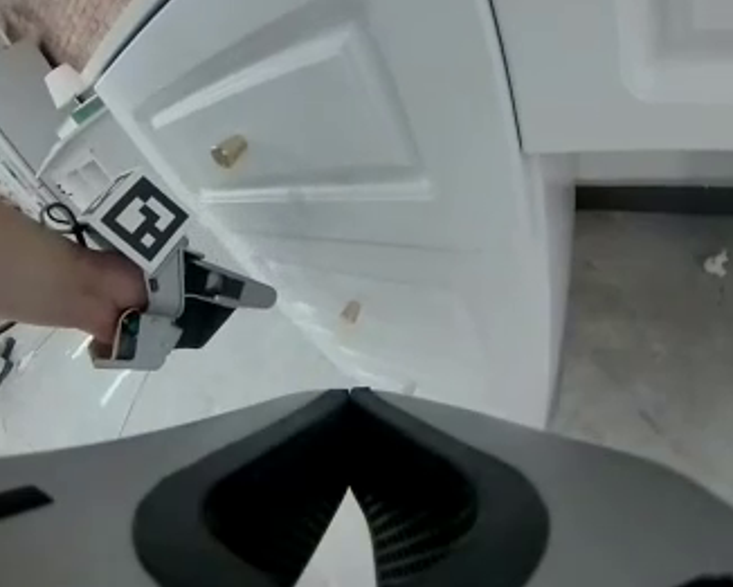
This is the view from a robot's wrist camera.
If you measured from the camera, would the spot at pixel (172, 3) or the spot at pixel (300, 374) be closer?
spot at pixel (172, 3)
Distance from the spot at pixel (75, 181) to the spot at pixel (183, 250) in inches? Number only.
57.3
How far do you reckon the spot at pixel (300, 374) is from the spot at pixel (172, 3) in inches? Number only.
33.6
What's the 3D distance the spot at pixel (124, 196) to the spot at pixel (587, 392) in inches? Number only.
30.0
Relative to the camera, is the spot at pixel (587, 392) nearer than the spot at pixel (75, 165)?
yes
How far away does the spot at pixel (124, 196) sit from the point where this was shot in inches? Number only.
8.9
